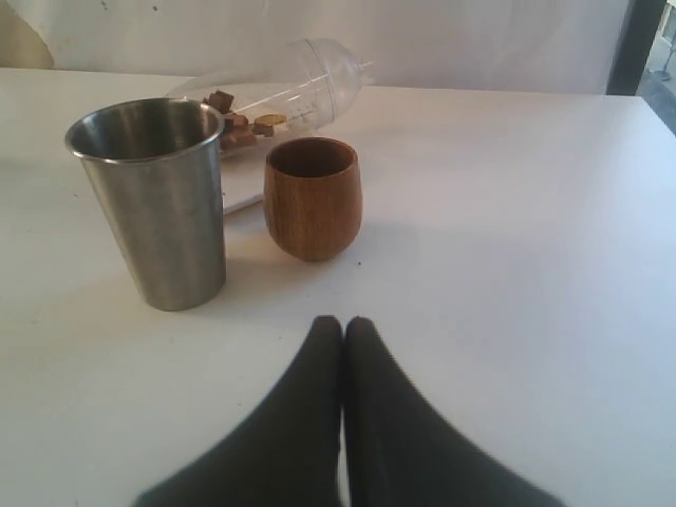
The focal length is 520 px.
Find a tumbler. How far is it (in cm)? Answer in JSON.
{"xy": [160, 205], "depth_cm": 29.3}
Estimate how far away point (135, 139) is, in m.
0.34
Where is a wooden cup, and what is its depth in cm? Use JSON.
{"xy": [314, 201], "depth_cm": 34.9}
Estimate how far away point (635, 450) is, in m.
0.27
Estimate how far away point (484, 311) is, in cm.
35.1
